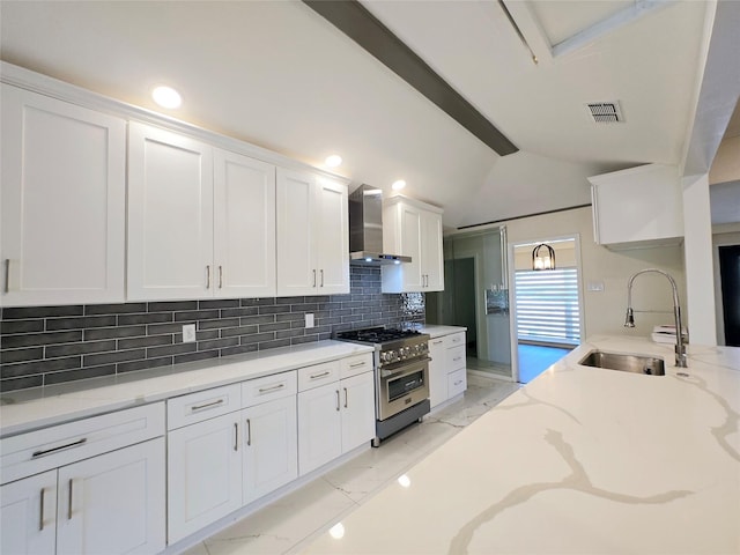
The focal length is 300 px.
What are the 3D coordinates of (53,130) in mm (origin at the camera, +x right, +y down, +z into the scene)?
(-1559, -727, 1501)

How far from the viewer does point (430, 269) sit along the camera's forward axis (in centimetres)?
397

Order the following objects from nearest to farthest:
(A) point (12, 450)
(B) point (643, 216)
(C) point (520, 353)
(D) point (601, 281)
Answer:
(A) point (12, 450) < (B) point (643, 216) < (D) point (601, 281) < (C) point (520, 353)

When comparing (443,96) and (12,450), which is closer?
(12,450)

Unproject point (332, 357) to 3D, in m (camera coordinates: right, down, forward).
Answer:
(-0.30, 0.63, 2.40)

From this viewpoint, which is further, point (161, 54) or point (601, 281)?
point (601, 281)

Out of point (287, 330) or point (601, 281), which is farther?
point (601, 281)

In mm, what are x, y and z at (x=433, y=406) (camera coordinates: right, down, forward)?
(722, 1478, 3490)

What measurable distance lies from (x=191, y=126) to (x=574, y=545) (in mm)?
2524

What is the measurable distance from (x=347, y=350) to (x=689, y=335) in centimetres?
278

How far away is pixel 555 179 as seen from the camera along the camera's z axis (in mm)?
3721

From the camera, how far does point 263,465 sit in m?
1.96

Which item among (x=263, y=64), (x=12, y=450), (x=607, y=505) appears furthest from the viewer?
(x=263, y=64)

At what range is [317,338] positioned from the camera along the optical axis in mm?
3023

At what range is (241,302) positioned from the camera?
97.4 inches

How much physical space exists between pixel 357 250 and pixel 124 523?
2.47m

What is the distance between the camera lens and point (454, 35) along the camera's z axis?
1699 millimetres

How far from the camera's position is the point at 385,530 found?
24.0 inches

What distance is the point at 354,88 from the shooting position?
222 cm

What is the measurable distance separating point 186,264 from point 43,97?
3.29ft

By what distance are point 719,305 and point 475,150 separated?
13.2ft

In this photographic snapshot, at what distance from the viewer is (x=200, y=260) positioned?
1.99 m

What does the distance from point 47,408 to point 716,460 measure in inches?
95.7
